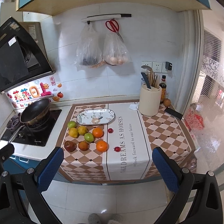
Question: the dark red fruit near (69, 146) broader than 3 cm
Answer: Yes.

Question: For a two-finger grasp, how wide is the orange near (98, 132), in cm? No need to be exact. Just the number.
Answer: 6

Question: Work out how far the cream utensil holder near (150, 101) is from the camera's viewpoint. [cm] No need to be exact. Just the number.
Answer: 66

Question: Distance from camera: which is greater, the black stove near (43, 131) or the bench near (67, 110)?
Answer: bench

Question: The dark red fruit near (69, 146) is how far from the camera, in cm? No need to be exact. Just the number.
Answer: 55

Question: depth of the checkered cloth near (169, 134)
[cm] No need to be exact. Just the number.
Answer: 59

